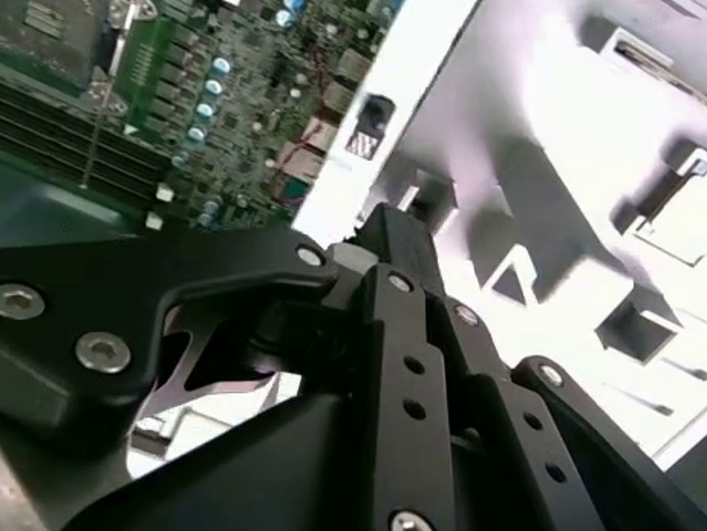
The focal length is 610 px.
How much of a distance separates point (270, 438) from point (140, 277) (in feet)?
0.10

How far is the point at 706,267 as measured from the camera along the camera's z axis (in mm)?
388

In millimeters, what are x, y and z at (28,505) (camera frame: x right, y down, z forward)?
(-35, 26, 63)

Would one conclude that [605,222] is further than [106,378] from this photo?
Yes

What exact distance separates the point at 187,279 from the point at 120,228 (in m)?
0.29

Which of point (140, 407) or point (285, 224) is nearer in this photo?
point (140, 407)

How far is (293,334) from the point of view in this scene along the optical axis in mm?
108

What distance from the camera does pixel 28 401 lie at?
0.07m

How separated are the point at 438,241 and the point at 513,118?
3.46 inches

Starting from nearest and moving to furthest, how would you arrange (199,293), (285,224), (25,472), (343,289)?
(25,472) → (199,293) → (343,289) → (285,224)

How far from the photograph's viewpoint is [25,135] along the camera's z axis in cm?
34.3

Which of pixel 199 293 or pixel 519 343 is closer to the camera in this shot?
pixel 199 293

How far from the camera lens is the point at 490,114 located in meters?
0.35

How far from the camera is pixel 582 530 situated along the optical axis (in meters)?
0.07

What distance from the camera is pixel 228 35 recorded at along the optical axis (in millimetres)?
314

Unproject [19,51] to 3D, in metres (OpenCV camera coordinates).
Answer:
(-0.176, -0.113, 0.319)

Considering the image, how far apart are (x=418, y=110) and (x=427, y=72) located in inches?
7.01

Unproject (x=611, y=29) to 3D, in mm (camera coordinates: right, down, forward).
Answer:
(128, -117, 304)

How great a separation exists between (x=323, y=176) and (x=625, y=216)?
10.04 inches

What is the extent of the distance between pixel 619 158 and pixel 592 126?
27 millimetres

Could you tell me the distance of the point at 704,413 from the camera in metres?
0.46

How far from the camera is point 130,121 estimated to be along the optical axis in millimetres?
339

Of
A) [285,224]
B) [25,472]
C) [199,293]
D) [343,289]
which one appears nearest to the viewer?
[25,472]
